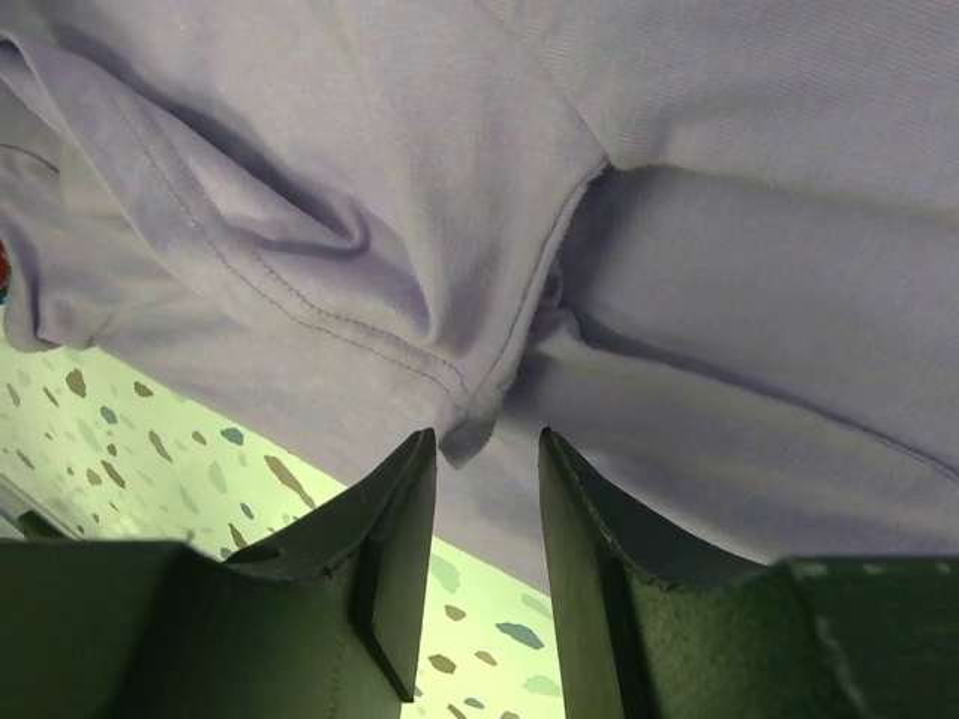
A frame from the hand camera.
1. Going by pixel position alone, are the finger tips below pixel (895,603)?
No
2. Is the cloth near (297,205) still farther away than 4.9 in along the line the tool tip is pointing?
No
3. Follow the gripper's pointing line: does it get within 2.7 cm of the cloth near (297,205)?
No
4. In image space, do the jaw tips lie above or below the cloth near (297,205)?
Below
